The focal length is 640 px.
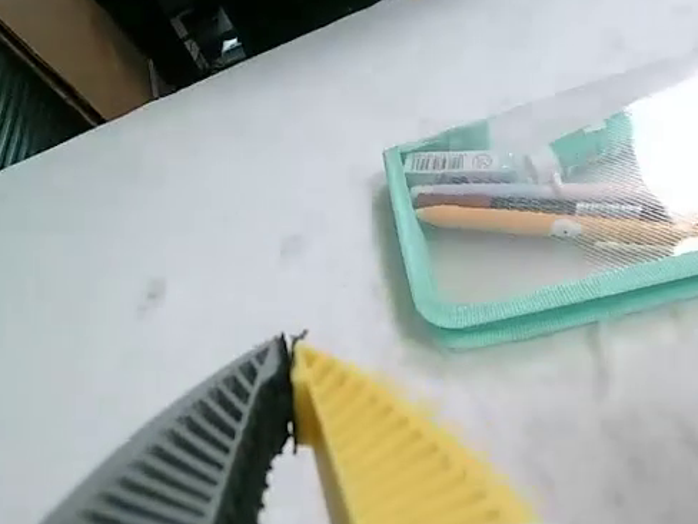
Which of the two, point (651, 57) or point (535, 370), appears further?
point (651, 57)

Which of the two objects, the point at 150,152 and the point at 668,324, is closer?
the point at 668,324

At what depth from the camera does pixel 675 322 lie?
299mm

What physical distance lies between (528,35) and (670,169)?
0.570ft

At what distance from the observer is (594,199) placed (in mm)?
339

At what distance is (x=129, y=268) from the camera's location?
17.34 inches

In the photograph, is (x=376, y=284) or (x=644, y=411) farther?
(x=376, y=284)

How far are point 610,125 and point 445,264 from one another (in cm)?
12.3

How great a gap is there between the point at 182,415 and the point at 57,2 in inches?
56.04

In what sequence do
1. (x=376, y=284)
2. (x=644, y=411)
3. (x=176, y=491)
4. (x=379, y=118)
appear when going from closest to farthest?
(x=176, y=491) → (x=644, y=411) → (x=376, y=284) → (x=379, y=118)

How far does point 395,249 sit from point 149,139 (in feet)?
0.869

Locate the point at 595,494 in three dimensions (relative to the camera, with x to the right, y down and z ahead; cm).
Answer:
(9.9, 9.3, 26.7)

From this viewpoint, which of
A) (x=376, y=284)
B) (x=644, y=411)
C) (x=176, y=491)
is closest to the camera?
(x=176, y=491)

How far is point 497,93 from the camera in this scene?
43.4 centimetres

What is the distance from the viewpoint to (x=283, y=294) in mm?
383

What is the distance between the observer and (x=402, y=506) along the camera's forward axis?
0.296 ft

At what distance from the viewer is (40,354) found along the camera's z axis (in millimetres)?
416

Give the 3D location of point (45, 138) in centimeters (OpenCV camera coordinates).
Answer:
(-54.1, -22.0, 112.6)

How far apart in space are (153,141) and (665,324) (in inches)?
15.81

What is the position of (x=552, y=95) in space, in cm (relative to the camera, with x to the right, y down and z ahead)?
(12.9, -10.5, 40.9)

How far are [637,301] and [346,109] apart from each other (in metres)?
0.252

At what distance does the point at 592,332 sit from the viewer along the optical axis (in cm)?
30.9

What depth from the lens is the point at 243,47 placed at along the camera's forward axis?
0.769 metres
